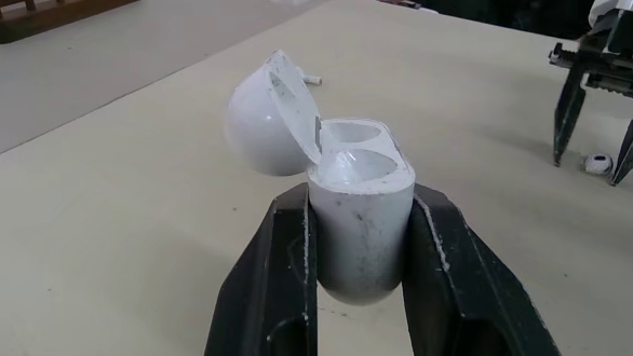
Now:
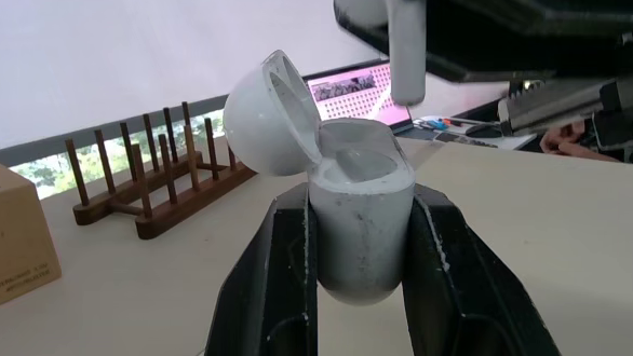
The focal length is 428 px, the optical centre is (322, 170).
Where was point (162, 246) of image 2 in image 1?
[18, 54]
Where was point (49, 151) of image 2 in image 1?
out of view
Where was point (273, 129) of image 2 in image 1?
moved
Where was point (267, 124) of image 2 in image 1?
moved
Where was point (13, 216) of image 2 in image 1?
out of view
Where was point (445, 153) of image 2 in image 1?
[341, 4]
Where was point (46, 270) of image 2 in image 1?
out of view
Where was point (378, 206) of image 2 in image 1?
moved
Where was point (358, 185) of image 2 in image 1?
moved
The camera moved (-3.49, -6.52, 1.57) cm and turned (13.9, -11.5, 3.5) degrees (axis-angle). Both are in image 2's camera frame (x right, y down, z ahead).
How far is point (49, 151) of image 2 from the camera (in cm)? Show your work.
Same point in image 1: out of view, so can't triangulate
Depth by eye ≈ 62.1 cm
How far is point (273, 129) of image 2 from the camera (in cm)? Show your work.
Same point in image 1: it moved, so can't triangulate
Depth by eye ≈ 7.1 cm
